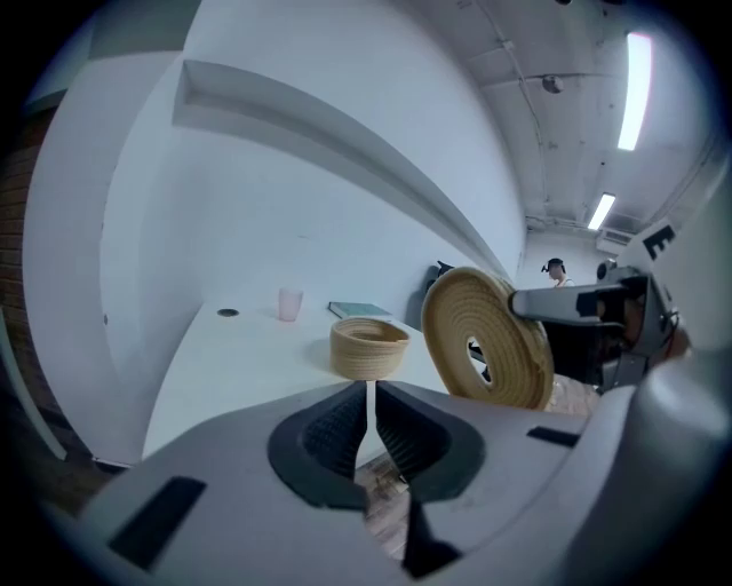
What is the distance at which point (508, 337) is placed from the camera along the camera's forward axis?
5.83 inches

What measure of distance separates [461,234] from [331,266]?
4.181ft

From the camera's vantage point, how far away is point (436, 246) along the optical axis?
120.2 centimetres

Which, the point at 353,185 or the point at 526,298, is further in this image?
the point at 353,185

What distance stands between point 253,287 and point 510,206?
314.5 cm

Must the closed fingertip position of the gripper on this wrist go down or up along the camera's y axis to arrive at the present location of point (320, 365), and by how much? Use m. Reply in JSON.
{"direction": "down", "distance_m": 0.105}

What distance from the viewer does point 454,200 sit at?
0.945m

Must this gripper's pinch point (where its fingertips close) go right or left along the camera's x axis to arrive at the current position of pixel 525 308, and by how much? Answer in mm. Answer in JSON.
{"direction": "right", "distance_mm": 129}

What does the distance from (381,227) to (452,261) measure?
0.871 m

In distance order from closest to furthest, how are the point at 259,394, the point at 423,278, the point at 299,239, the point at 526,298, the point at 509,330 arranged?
the point at 526,298, the point at 509,330, the point at 259,394, the point at 299,239, the point at 423,278

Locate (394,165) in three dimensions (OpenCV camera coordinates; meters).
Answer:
(0.124, -0.617, 0.717)

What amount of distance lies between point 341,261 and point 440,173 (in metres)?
0.741

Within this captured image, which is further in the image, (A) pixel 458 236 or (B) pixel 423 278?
(A) pixel 458 236

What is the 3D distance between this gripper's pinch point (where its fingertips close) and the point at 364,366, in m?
0.237

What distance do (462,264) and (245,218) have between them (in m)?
1.728

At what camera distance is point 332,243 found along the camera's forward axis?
716 mm

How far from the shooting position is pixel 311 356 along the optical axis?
37.7 centimetres

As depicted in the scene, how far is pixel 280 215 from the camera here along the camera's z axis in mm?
560

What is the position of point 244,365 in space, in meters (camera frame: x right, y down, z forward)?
(-0.238, 0.140, 0.274)

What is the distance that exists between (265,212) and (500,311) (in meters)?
0.694

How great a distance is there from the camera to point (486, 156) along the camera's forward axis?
46.77 inches

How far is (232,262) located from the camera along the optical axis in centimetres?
50.0

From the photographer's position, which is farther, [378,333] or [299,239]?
[299,239]

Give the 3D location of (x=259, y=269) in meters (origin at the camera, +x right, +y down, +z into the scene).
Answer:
(-0.398, -0.085, 0.563)

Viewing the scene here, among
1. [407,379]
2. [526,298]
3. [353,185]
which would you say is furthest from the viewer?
[353,185]

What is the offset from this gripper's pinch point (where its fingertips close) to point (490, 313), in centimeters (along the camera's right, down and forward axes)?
(12.4, -3.2, 5.4)

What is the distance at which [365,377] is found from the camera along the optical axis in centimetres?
33.2
